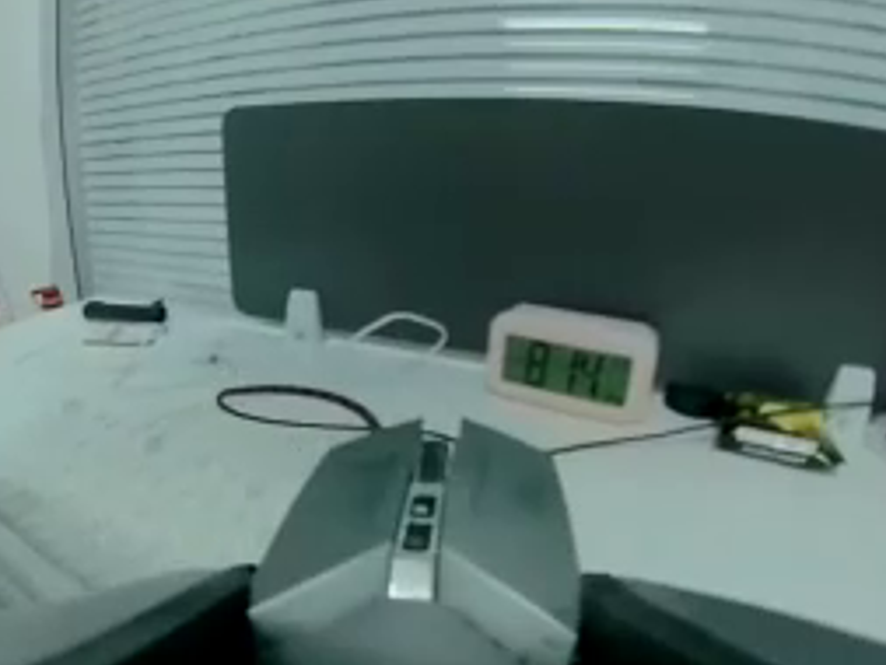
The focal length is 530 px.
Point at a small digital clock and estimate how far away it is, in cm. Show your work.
Pixel: (579, 365)
Endpoints: (488, 347), (654, 376)
Size in pixels = sqrt((654 - 488)**2 + (376 - 347)**2) = 169 px
Physical size ~ 13.6 cm
Distance = focal length * physical size / size in pixels = 530 * 13.6 / 169 = 42.7 cm
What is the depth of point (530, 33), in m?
0.46
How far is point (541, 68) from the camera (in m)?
0.47
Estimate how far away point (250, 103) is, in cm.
58.7
